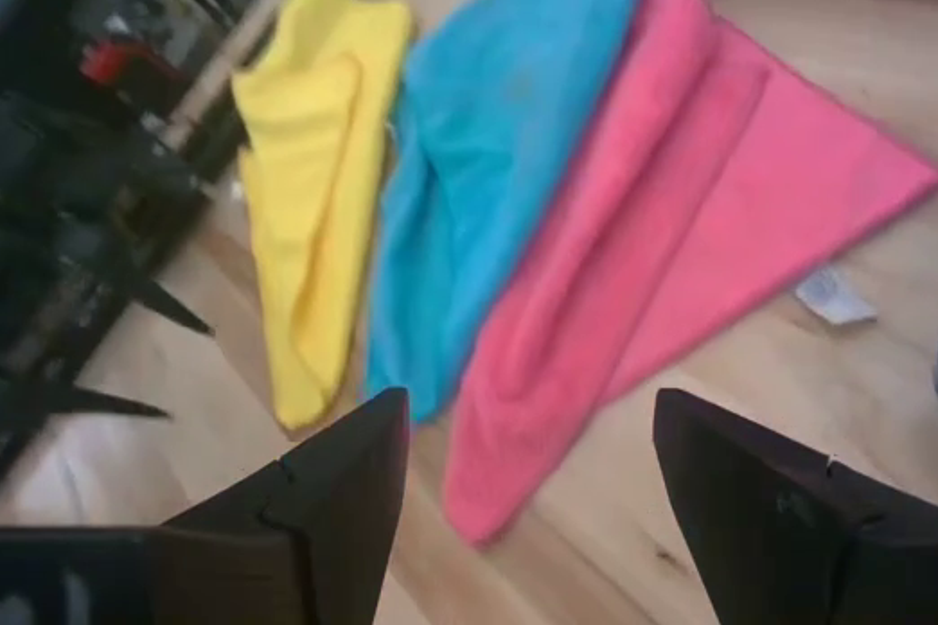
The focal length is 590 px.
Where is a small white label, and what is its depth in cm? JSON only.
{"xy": [823, 293], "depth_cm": 25.6}
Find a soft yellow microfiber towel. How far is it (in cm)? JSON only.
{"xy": [317, 90], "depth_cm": 53.0}
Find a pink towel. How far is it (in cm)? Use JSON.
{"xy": [732, 178], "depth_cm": 29.5}
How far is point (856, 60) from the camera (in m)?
0.29
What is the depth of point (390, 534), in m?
0.09
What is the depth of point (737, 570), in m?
0.08
